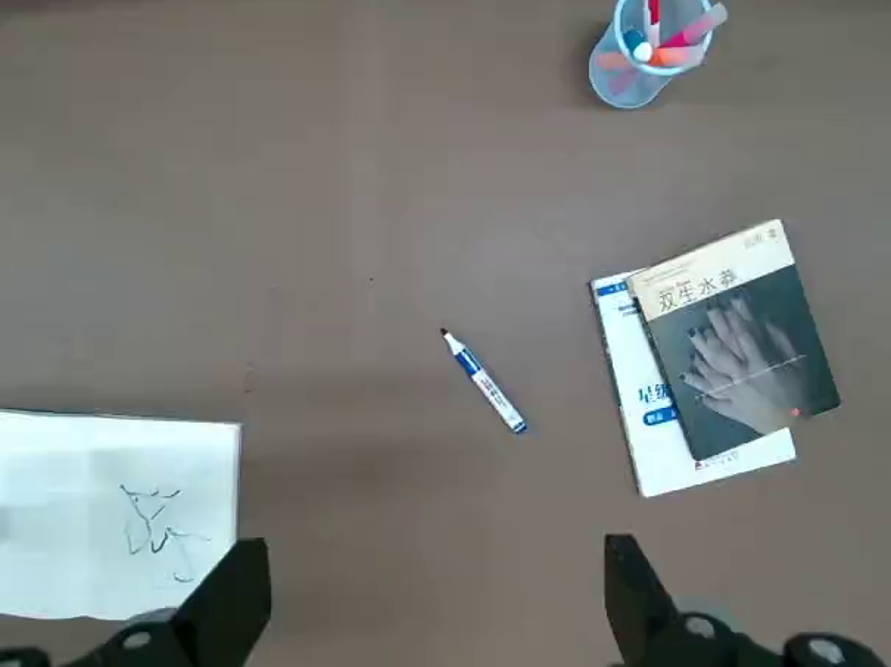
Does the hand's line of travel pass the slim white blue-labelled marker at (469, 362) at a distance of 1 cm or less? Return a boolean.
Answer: false
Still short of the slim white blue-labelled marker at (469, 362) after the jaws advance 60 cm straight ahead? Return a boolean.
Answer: false
